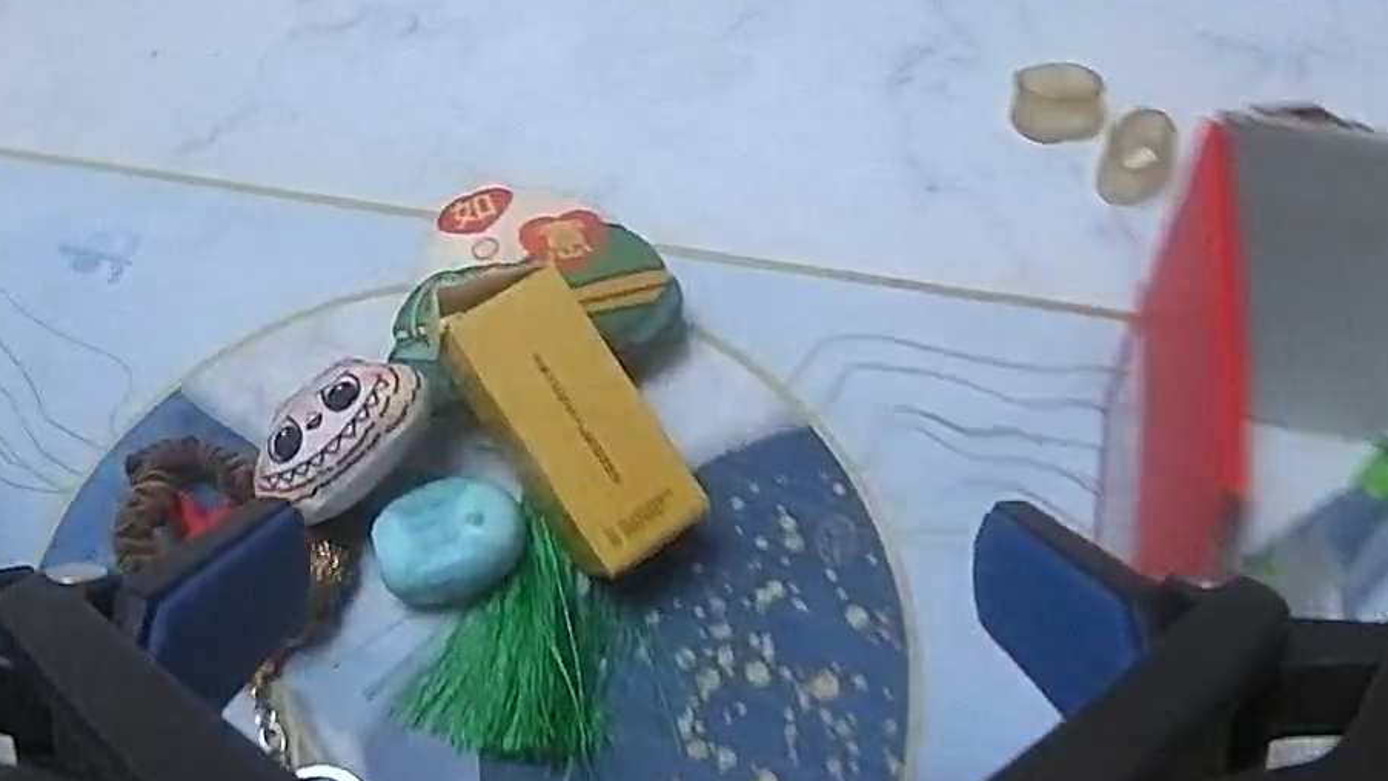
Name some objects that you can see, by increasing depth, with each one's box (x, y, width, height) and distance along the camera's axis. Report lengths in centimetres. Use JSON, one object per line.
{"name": "green tassel keychain", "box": [397, 504, 226, 266], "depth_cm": 26.5}
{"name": "yellow box", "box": [440, 266, 267, 311], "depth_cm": 26.9}
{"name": "white plush face keychain", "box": [255, 360, 177, 163], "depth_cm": 27.4}
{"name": "tape roll", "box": [1096, 108, 81, 98], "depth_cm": 35.0}
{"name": "tape roll", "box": [1008, 61, 97, 84], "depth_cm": 36.7}

